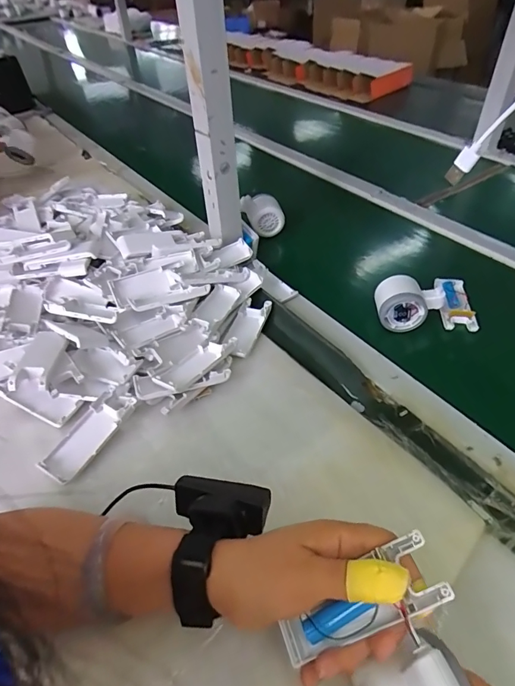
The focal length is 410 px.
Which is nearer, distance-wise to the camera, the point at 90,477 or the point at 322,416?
the point at 90,477

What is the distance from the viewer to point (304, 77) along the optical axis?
1.425m

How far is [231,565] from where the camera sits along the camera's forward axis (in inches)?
10.07

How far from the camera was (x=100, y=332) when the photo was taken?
0.510 metres

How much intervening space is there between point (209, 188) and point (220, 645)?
0.536 meters

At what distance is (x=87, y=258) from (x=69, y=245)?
1.53 inches

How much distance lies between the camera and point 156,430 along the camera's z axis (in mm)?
445

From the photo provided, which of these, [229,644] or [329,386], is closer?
[229,644]

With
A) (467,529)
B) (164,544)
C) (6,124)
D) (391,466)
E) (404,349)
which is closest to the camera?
(164,544)

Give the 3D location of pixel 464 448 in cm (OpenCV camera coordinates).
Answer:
(21.0, 10.7, 41.8)

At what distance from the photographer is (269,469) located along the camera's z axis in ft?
1.308

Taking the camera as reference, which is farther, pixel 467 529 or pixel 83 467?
pixel 83 467

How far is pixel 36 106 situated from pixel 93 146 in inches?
17.26

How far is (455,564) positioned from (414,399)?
0.562ft

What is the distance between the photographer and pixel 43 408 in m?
0.450

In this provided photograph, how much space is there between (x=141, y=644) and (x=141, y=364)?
0.267 metres

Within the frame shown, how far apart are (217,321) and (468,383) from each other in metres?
0.573

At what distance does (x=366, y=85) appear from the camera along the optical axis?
1254mm

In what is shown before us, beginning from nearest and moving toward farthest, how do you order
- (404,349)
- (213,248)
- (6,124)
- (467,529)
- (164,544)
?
(164,544)
(467,529)
(213,248)
(404,349)
(6,124)

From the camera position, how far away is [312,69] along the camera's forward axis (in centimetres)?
141.2

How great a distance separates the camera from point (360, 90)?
126.2 cm

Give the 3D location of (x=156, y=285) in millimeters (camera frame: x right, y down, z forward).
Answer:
(-137, -79, 562)

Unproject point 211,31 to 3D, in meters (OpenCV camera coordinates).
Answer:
(-0.053, -0.362, 0.479)
